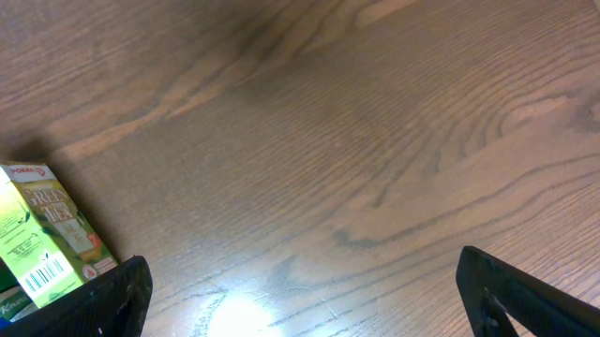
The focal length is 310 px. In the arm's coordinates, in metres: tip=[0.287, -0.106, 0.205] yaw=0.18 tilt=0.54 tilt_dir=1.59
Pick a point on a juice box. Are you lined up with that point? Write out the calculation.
Juice box: at (54, 254)
Where the gripper would land: (277, 223)
Error right in the picture: about -0.175 m
Error up in the picture: about -0.021 m
Picture right, in the arm's axes = (cos(yaw), sin(yaw)) = (cos(0.18), sin(0.18)) = (0.984, 0.179)
Picture up, in the arm's axes = (-sin(yaw), cos(yaw)) = (-0.179, 0.984)
Move = error right * picture right + error up * picture up = -0.175 * (0.984, 0.179) + (-0.021) * (-0.179, 0.984) = (-0.168, -0.052) m
Target = tip + move = (0.287, -0.106) + (-0.168, -0.052) = (0.119, -0.158) m
Length of the move = sqrt((-0.168)^2 + (-0.052)^2) = 0.176 m
Lined up (within 0.02 m)? 0.176 >= 0.02, so no
